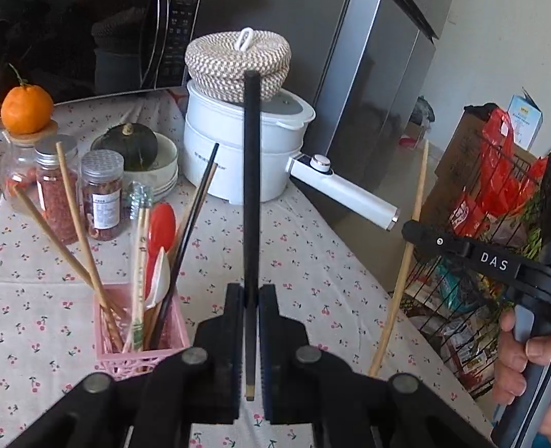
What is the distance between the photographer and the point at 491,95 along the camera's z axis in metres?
2.021

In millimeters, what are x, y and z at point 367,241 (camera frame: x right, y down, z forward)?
(350, 67, 1168)

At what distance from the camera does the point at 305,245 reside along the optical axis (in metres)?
0.536

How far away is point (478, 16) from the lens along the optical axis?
5.938ft

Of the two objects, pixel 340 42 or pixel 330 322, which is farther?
pixel 340 42

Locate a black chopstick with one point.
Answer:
(251, 180)

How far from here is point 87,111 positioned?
52.8cm

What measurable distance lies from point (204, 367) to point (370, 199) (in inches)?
18.78

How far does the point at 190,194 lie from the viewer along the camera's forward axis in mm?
551

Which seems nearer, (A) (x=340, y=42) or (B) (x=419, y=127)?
(A) (x=340, y=42)

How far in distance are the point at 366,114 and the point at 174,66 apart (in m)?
0.493

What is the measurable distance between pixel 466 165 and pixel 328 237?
2.476ft

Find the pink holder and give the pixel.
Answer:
(141, 346)

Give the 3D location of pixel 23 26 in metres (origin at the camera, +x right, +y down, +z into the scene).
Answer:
(-0.384, -0.307, 0.293)

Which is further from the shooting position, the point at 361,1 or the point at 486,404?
the point at 361,1

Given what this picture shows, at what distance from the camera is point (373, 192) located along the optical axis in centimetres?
148.6

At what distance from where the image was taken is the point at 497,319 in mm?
368

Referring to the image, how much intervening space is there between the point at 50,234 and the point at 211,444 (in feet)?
0.789

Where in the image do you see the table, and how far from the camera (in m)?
(315, 262), 0.509 m

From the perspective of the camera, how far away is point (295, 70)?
2.169 feet
